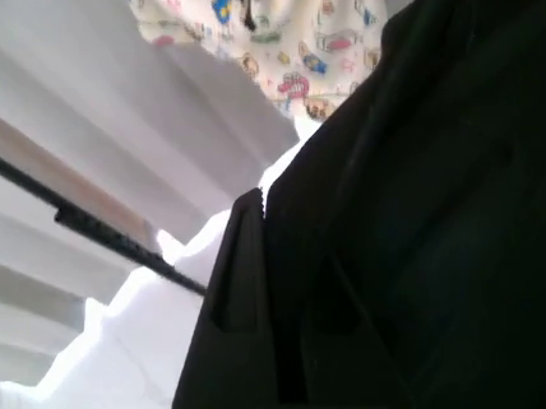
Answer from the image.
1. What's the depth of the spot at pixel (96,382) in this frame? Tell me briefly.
Along the camera's viewing axis, the spot at pixel (96,382) is 1293 mm out.
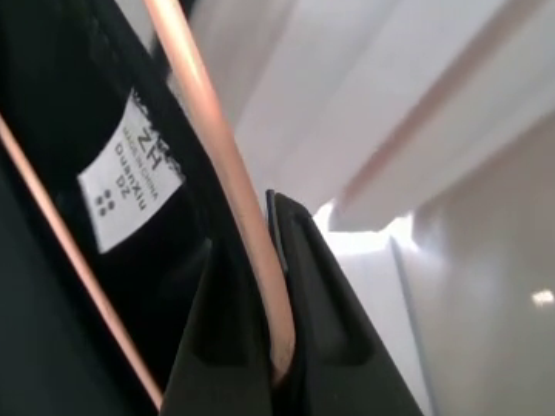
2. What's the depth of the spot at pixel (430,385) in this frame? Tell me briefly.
Along the camera's viewing axis, the spot at pixel (430,385) is 1313 mm out.
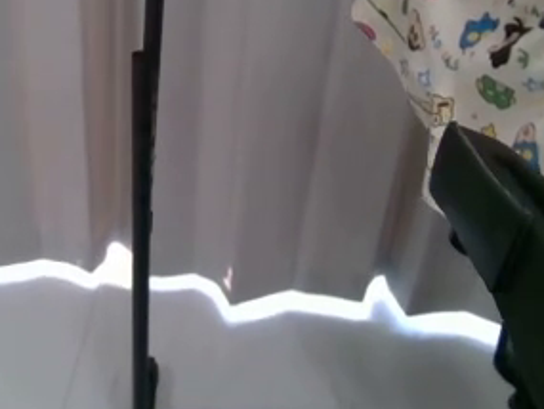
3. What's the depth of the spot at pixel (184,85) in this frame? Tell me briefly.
Along the camera's viewing axis, the spot at pixel (184,85) is 1168 mm out.
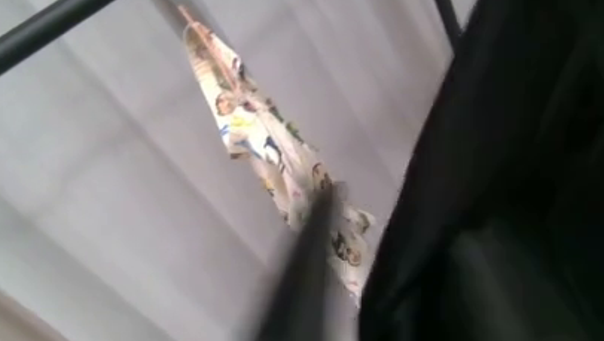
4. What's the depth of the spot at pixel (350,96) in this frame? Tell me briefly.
Along the camera's viewing axis, the spot at pixel (350,96) is 1073 mm out.
